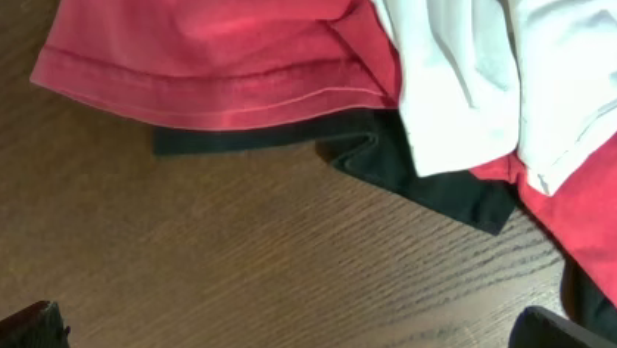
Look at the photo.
Tell me how far into the scene the dark cloth @ (439, 179) sits, measured from the camera. A rough figure will do.
=> 199 millimeters.
is the gripper right of the dark cloth @ (439, 179)
=> No.
